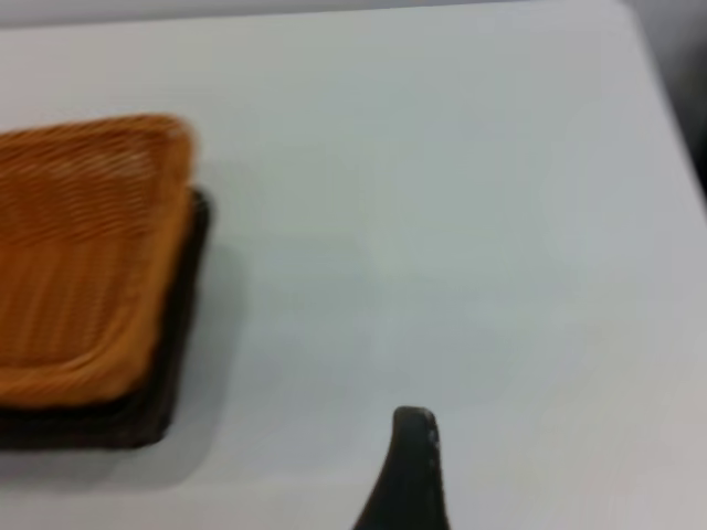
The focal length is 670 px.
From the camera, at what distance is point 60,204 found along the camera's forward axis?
1.647ft

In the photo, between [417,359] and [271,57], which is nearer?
[417,359]

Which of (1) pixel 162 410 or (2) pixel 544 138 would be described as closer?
(1) pixel 162 410

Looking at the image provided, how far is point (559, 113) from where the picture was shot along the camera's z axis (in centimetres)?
62.6

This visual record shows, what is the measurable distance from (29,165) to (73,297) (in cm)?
9.9

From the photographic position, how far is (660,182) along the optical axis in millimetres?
576

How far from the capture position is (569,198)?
0.572 metres

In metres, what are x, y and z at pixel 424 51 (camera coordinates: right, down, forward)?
(0.078, -0.222, 0.682)

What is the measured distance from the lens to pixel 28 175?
0.483m

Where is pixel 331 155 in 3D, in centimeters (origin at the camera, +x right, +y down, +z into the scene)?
(-1.4, -10.6, 61.3)

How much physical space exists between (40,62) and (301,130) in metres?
0.296

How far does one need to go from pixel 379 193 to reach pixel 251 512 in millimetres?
281

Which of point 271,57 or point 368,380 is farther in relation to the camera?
point 271,57

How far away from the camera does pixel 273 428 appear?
476 millimetres

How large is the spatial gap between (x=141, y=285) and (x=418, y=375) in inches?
8.58

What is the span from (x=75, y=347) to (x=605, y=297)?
1.285 ft

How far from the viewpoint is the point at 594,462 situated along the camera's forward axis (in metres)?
0.453

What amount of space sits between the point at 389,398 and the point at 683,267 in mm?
255

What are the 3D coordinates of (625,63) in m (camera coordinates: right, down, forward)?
(0.269, -0.201, 0.657)

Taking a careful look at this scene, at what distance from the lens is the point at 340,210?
1.894 feet

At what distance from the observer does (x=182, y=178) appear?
1.334 feet
